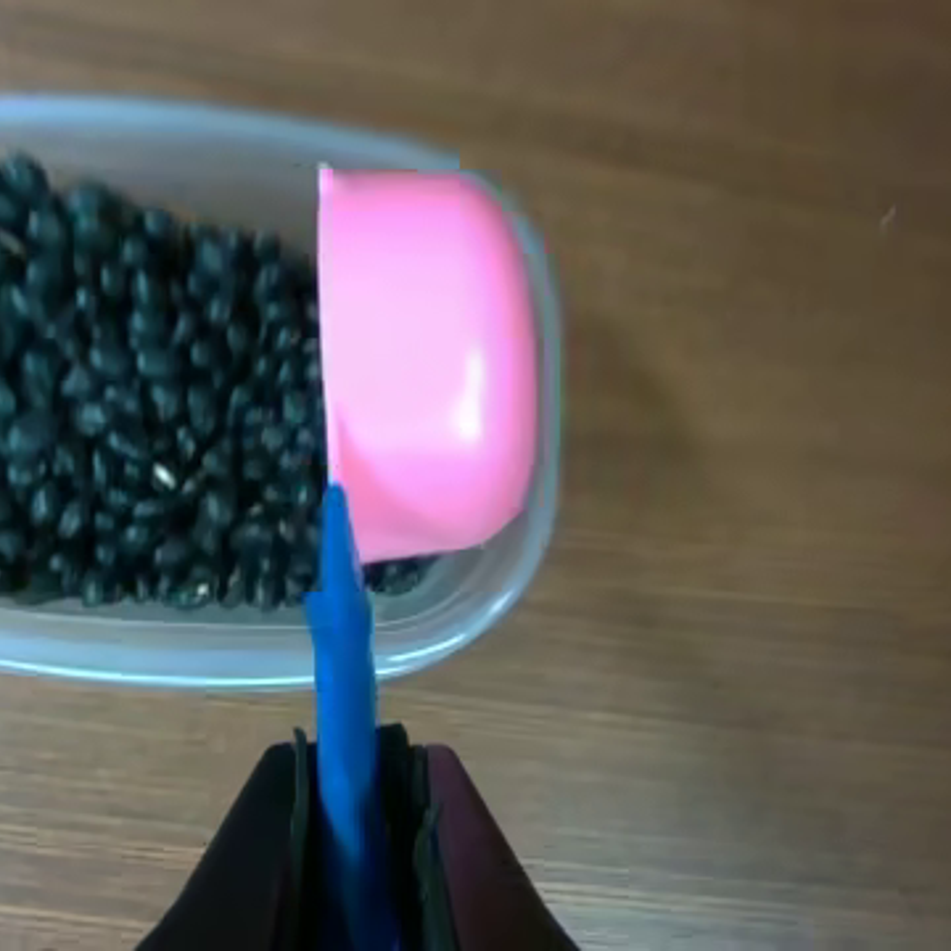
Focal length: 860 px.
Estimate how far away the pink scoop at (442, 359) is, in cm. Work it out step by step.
Real size ≈ 3.2 cm
Opposite edges: (322, 367), (533, 354)
Size in pixels = √((533 − 322)² + (367 − 354)²) = 211 px
Depth = focal length × real size / size in pixels = 860 × 3.2 / 211 = 13.0 cm
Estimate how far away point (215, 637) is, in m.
0.178
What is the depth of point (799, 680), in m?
0.268
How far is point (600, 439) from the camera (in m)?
0.267
